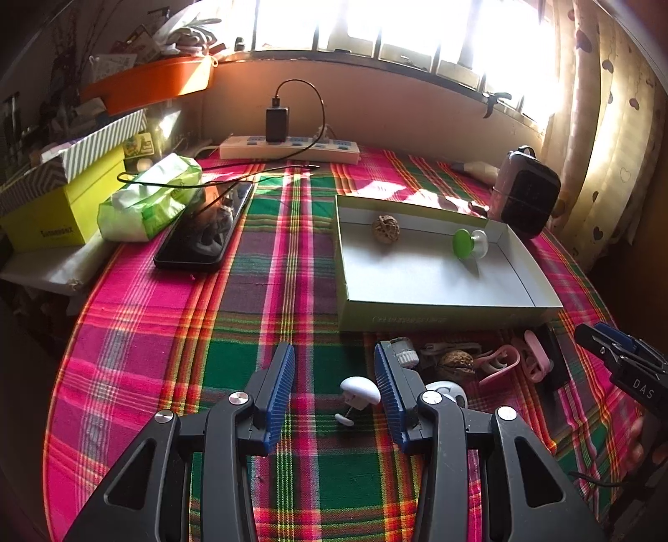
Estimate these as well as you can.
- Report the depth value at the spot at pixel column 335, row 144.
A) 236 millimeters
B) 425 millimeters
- B)
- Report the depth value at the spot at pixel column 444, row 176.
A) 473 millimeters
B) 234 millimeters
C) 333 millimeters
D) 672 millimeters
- A)
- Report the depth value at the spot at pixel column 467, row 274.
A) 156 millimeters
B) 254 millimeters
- B)
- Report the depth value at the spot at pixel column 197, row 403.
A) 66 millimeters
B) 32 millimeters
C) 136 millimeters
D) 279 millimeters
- C)
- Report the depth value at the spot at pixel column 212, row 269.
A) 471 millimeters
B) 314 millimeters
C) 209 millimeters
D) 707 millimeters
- C)
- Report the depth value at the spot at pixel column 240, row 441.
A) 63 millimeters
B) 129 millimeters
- A)
